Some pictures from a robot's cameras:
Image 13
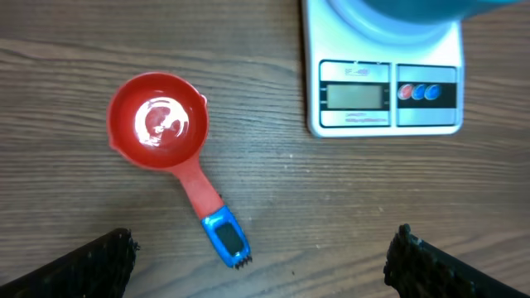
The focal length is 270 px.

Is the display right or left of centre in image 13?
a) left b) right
b) right
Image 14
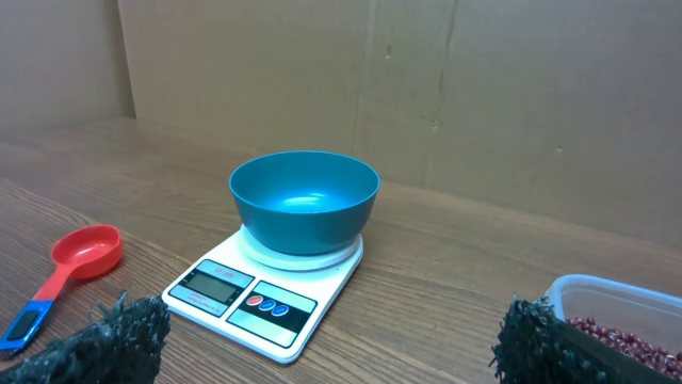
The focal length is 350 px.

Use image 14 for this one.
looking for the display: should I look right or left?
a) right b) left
b) left
